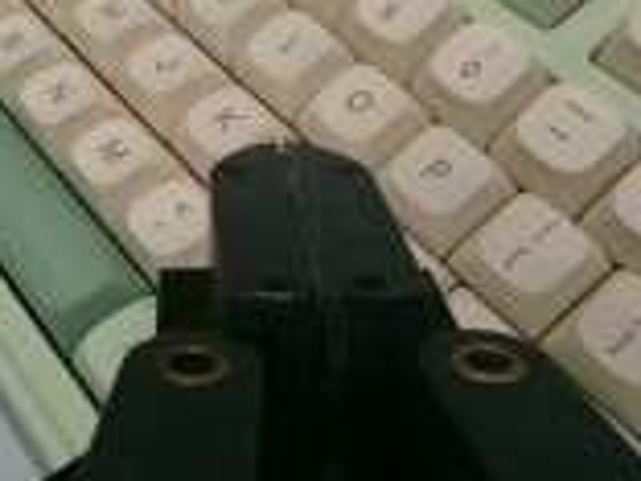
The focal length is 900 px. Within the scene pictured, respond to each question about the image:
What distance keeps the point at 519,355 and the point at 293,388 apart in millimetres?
18

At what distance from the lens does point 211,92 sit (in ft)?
0.524

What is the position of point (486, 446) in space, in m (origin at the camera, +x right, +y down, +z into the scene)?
(0.011, 0.013, 0.061)

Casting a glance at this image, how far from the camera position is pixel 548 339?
0.136m

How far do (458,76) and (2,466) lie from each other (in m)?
0.104

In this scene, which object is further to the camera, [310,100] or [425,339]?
[310,100]

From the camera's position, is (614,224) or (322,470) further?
(614,224)

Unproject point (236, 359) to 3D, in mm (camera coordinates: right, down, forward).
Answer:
(-7, 9, 70)

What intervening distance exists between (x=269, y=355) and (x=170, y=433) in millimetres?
16

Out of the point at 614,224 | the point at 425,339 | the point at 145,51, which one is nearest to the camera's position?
the point at 425,339

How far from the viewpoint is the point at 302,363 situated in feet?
0.251

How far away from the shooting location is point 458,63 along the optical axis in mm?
152

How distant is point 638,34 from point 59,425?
0.365 feet

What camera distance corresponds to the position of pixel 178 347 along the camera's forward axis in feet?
0.232

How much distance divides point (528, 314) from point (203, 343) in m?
0.075

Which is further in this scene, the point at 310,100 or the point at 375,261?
the point at 310,100

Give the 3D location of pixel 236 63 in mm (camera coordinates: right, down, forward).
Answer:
(-16, -33, 165)

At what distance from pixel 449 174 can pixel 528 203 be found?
13mm

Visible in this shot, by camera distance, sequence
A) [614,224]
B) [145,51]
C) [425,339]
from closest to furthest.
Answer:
[425,339] < [614,224] < [145,51]

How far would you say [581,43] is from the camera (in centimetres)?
16.0

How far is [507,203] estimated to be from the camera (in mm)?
142

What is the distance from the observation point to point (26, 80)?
0.166 meters

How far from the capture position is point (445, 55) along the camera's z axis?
0.504ft
